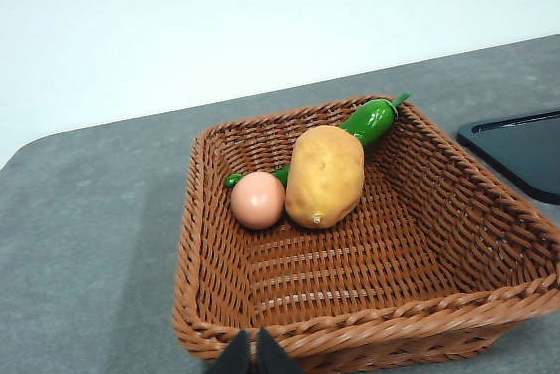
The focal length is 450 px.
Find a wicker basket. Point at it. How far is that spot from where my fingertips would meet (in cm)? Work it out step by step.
Where the fingertips would meet: pixel (257, 342), depth ≈ 12.3 cm
Wicker basket: pixel (441, 258), depth ≈ 29.8 cm
Forward = object depth - fingertip depth = 29.8 - 12.3 = 17.5 cm
Right of the fingertips ≈ 12.2 cm
Down from the fingertips ≈ -1.3 cm
Total distance = √(forward² + right² + down²) = √(17.5² + 12.2² + (-1.3)²) = 21.4 cm
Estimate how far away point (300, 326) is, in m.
0.198
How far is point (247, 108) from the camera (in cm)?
66.0
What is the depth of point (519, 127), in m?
0.456
